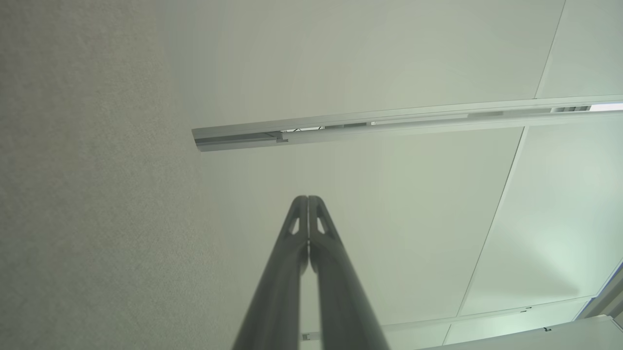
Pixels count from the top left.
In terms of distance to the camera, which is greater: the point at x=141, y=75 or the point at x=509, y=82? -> the point at x=509, y=82
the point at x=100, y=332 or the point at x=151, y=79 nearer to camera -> the point at x=100, y=332
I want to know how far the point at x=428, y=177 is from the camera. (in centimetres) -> approx. 64.3 centimetres
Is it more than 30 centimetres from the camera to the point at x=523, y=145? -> yes
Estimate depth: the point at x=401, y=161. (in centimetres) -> approx. 61.9 centimetres
